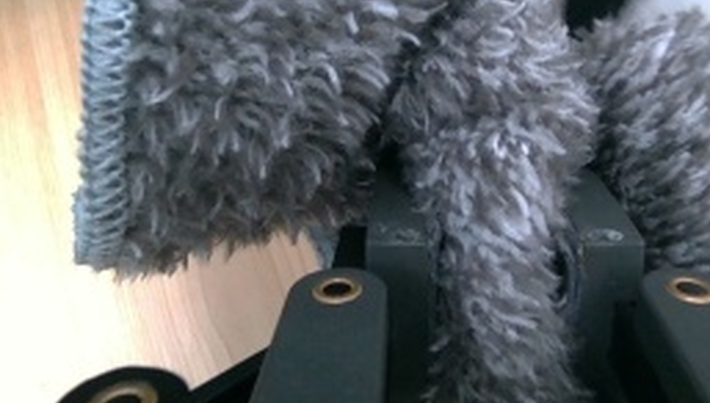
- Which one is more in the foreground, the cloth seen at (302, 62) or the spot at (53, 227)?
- The cloth seen at (302, 62).
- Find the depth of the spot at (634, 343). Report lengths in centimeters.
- 7.1 centimeters.
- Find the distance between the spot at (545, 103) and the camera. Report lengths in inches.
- 3.2 inches.
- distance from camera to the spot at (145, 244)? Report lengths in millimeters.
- 91 millimeters.
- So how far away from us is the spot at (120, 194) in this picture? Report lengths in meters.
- 0.086 meters.
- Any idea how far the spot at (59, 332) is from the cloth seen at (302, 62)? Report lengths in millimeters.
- 149 millimeters.
